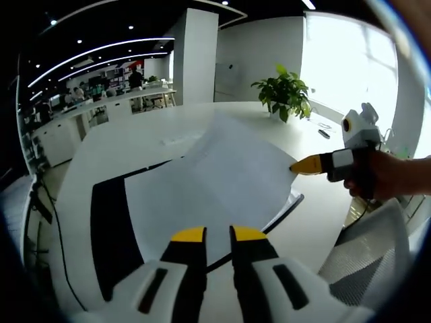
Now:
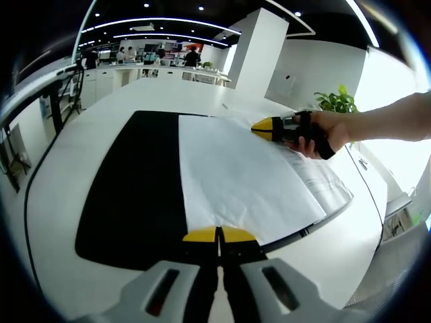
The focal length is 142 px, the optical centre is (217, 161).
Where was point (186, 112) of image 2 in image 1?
[131, 169]
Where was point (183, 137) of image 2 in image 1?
[131, 203]
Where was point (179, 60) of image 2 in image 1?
[125, 82]
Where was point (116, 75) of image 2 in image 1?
[70, 124]
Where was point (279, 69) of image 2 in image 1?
[220, 62]
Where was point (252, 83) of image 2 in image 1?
[198, 85]
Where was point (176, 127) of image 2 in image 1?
[124, 194]
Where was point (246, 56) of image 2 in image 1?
[184, 61]
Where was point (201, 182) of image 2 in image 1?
[149, 239]
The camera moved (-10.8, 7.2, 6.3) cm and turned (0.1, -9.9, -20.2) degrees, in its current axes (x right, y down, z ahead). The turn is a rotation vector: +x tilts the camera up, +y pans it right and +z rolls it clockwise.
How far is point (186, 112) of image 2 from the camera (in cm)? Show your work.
Same point in image 1: (131, 169)
Lens distortion: too large to triangulate
Estimated depth ≈ 34.1 cm
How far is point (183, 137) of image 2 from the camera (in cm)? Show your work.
Same point in image 1: (131, 203)
Lens distortion: too large to triangulate
Estimated depth ≈ 23.4 cm
